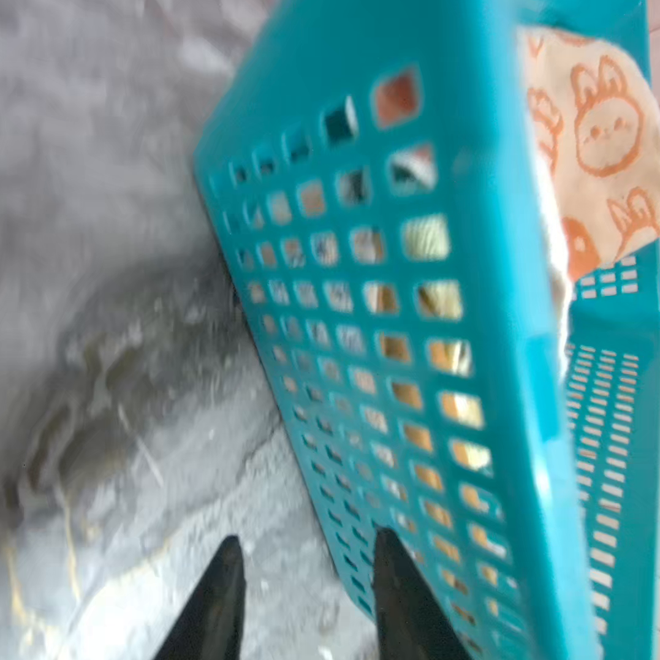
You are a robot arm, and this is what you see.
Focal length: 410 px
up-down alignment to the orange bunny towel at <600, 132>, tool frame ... 0.070 m up
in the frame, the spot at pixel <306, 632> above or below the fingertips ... Below
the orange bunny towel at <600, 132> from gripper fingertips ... 0.283 m
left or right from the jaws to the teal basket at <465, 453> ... Right
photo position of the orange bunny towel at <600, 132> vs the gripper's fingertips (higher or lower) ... Higher
